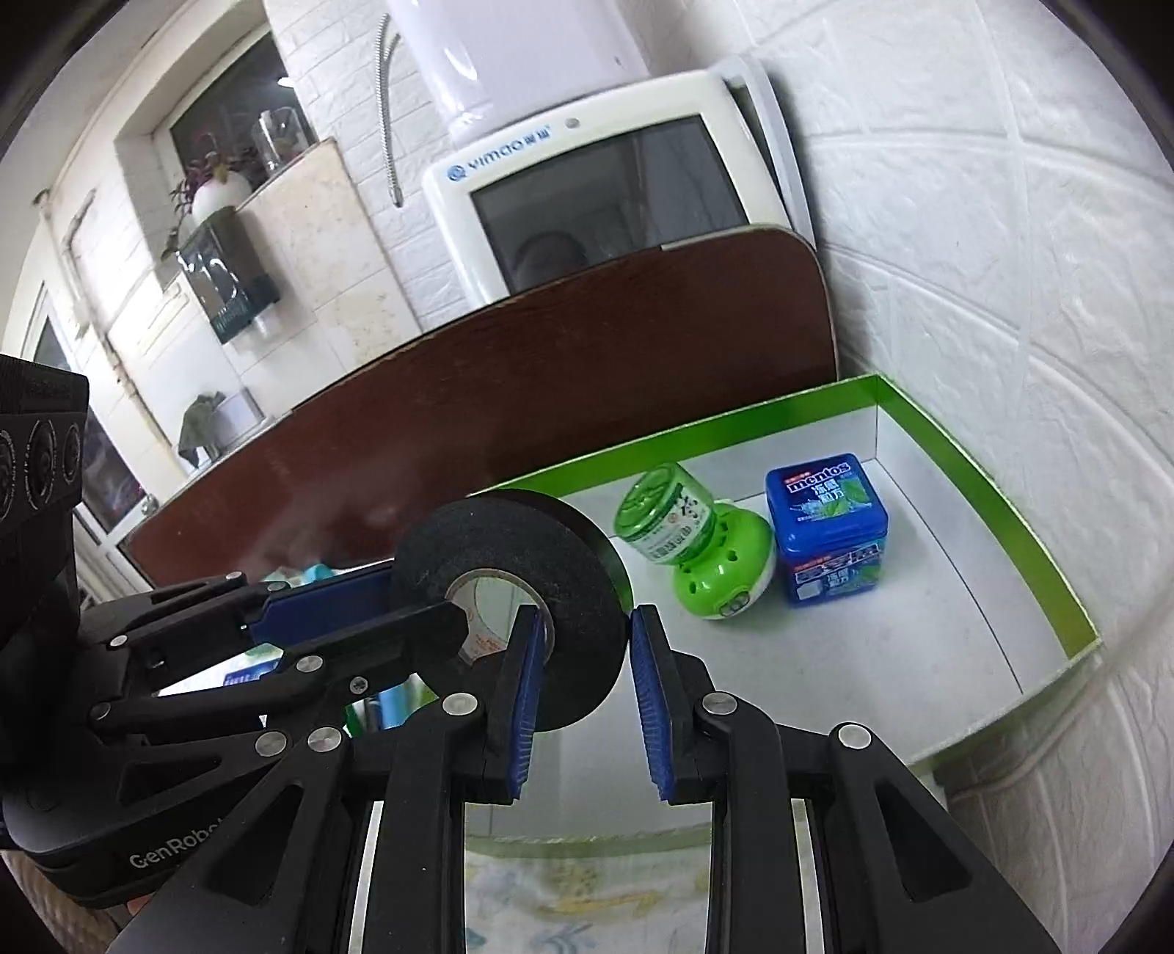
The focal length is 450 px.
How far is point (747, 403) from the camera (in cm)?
26.0
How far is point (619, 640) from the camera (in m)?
0.117
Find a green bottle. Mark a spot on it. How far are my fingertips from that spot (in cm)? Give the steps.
Where the fingertips would meet: at (587, 625), depth ≈ 12.9 cm
Green bottle: at (683, 536), depth ≈ 19.5 cm
Ahead = object depth − fingertip depth = 19.5 − 12.9 = 6.6 cm
Right of the fingertips ≈ 4.3 cm
Down from the fingertips ≈ -2.1 cm
Total distance = √(ahead² + right² + down²) = √(6.6² + 4.3² + (-2.1)²) = 8.2 cm
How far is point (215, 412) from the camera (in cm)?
77.8
